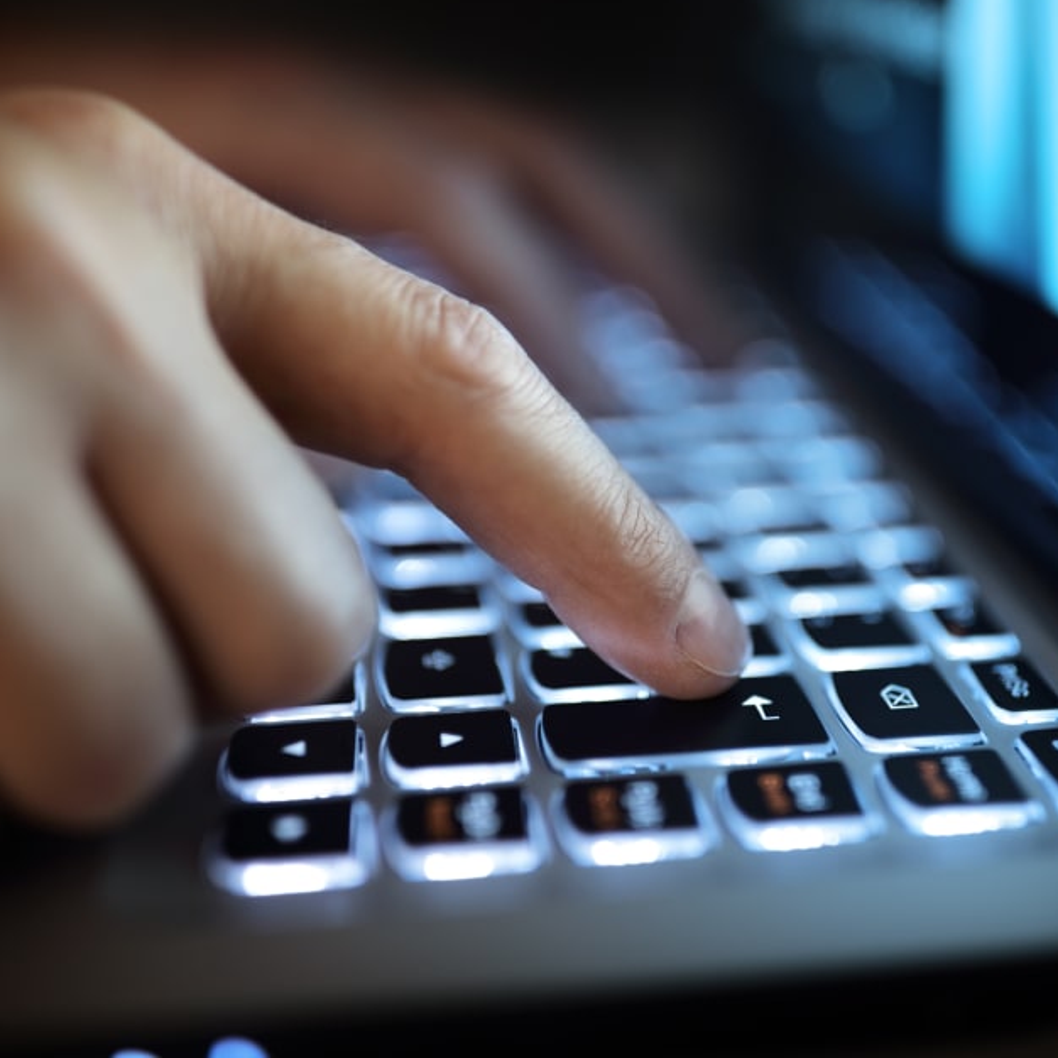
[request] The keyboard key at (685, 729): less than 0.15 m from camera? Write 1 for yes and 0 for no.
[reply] 0
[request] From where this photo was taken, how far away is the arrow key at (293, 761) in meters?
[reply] 0.214 m from the camera.
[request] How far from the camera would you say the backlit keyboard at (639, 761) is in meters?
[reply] Roughly 0.215 m.
